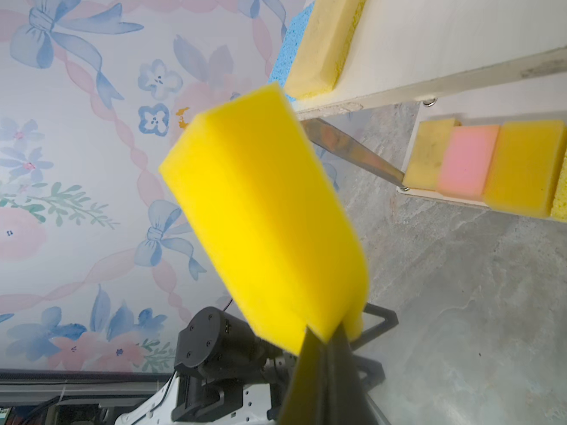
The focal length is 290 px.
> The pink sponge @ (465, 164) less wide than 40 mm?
No
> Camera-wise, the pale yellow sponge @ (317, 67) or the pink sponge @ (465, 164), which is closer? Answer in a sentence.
Between the pink sponge @ (465, 164) and the pale yellow sponge @ (317, 67), the nearer to the camera turns out to be the pale yellow sponge.
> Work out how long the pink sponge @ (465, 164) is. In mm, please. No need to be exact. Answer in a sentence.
The true length of the pink sponge @ (465, 164), not its pixel size, is 104 mm.
